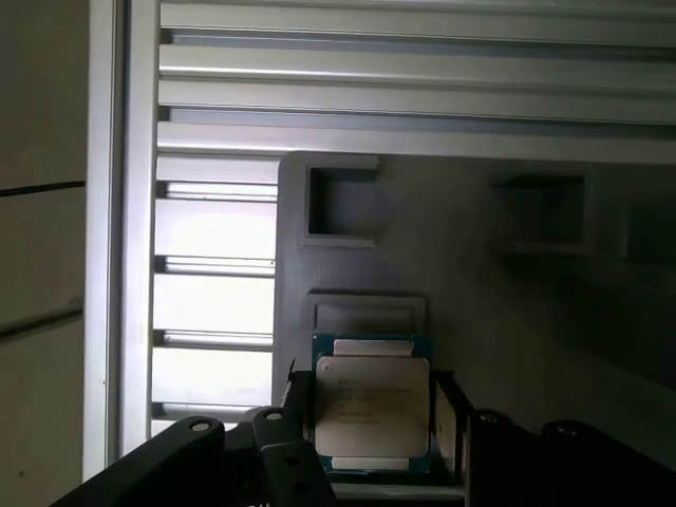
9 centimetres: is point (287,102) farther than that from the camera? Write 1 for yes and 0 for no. 1
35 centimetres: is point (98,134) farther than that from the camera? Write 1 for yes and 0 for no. 0
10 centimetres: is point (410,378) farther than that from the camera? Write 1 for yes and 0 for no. 1
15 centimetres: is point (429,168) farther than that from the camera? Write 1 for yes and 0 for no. 1
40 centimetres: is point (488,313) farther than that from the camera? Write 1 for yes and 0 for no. 0
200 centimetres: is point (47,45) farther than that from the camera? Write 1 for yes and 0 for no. 0
